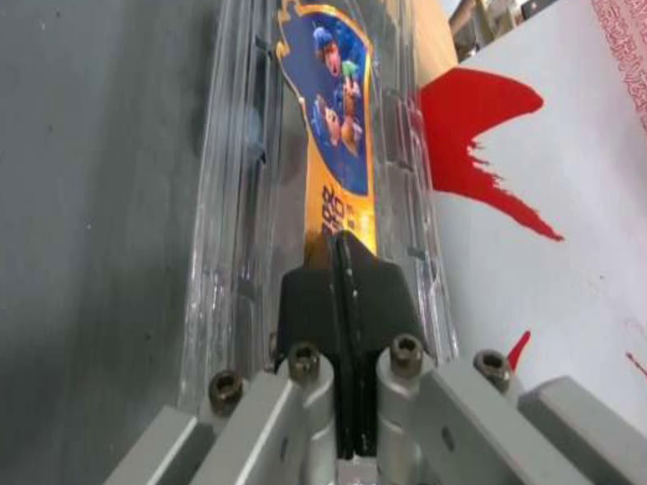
Say which is more distant from the camera: the surface at 72,213 or the surface at 350,94. -> The surface at 350,94.
I need to know: is the surface at 162,437 over 0.05 metres from the camera? Write 1 for yes and 0 for no. -> 1
Is the camera closer to the surface at 617,19 than to the surface at 330,390? Write 1 for yes and 0 for no. -> 0
Could you estimate how far the surface at 40,402 is from the camera? -> 0.083 metres.
